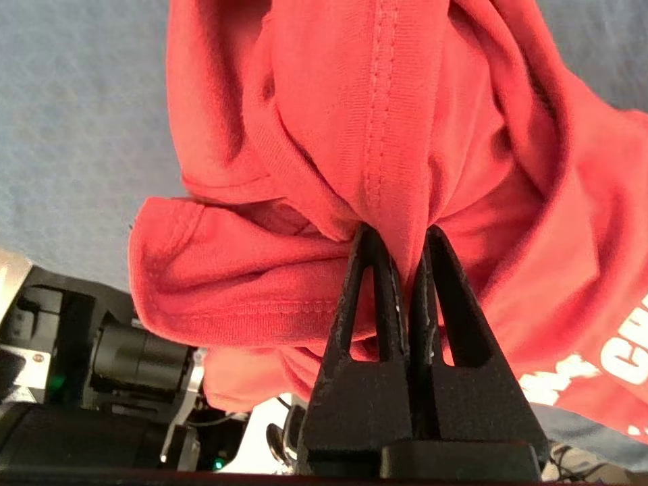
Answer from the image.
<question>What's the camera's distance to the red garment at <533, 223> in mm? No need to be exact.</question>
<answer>129</answer>
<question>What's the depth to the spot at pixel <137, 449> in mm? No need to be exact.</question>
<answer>398</answer>
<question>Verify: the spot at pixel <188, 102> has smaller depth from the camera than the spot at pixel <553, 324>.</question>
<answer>Yes</answer>
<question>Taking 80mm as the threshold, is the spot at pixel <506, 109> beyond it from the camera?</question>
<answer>Yes</answer>
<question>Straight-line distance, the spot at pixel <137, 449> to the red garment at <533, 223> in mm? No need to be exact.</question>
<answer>402</answer>
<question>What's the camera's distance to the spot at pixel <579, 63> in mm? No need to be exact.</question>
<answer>149</answer>
